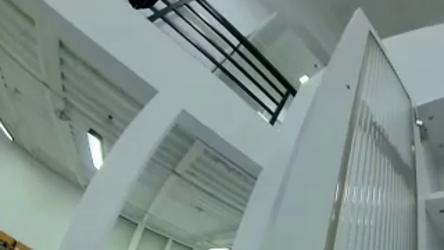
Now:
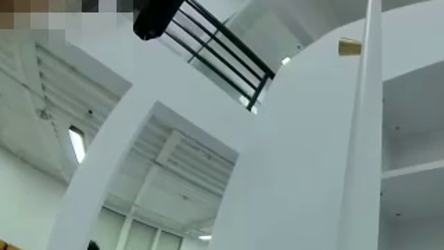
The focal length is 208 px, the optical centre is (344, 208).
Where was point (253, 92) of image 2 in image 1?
[275, 107]
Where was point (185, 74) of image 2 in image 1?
[209, 84]
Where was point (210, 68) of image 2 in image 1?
[233, 80]
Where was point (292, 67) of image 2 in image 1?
[315, 82]
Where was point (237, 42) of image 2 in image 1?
[260, 56]
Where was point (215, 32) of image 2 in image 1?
[238, 45]
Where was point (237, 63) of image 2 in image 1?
[260, 77]
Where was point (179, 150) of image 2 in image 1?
[199, 161]
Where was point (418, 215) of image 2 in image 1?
out of view
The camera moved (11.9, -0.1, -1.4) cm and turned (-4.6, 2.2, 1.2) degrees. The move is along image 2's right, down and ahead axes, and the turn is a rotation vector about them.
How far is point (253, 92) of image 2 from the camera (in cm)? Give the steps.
Match in image 1: (275, 107)
Lens distortion: too large to triangulate
Depth by eye ~ 196.5 cm
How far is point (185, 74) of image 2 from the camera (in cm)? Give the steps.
Match in image 1: (209, 84)
Lens distortion: too large to triangulate
Depth by eye ~ 118.9 cm
